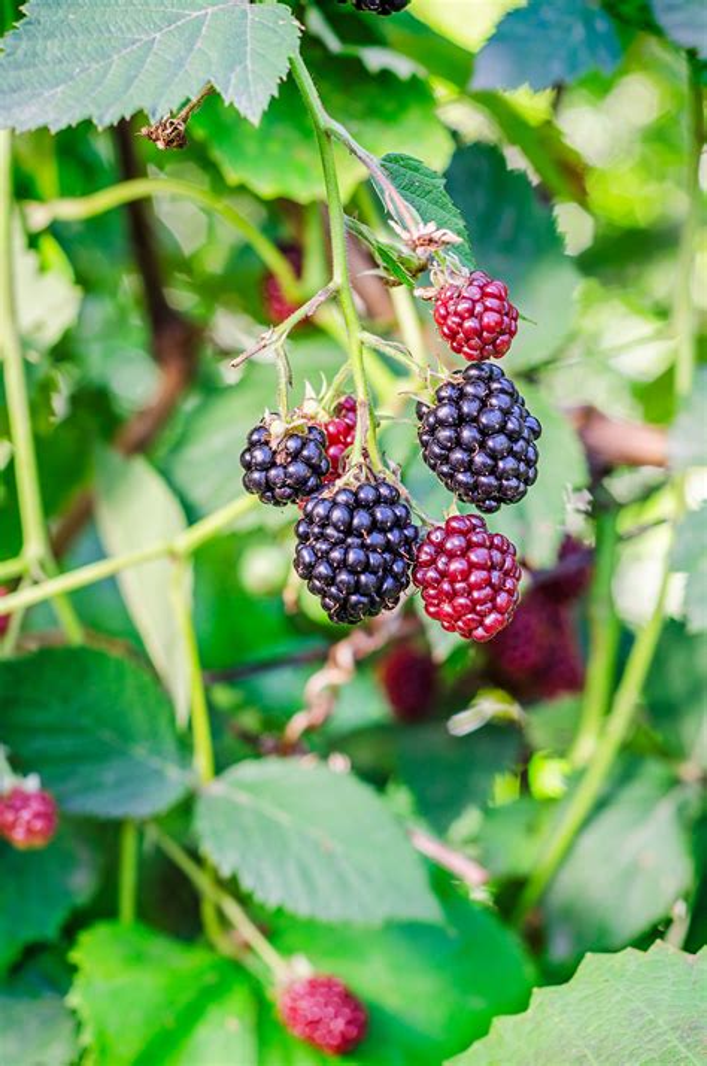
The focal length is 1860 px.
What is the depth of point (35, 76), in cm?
28.4
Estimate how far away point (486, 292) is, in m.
0.284
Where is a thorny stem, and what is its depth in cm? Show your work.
Pixel: (340, 263)
Edge pixels: (299, 57), (373, 465)
Span in the image = √((373 − 299)² + (465 − 57)²) = 415 px
Actual span ≈ 6.3 cm
Distance from the camera = focal length × actual span / span in the image = 1860 × 6.3 / 415 = 28.2 cm
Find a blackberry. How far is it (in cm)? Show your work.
Pixel: (481, 437)
Edge pixels: (463, 371), (500, 506)
Span in the image = √((500 − 463)² + (506 − 371)²) = 140 px
Actual span ≈ 2.2 cm
Distance from the camera = focal length × actual span / span in the image = 1860 × 2.2 / 140 = 29.2 cm
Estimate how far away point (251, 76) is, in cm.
27.9
